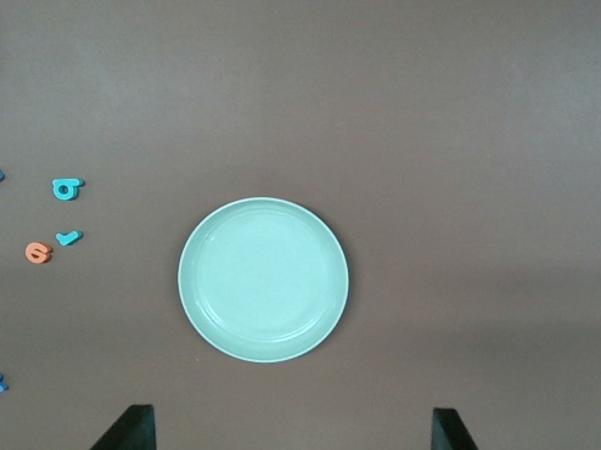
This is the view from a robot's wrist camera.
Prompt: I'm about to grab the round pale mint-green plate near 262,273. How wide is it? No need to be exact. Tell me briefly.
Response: Just about 20 cm.

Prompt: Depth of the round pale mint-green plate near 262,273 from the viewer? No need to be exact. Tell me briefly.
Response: Close to 57 cm.

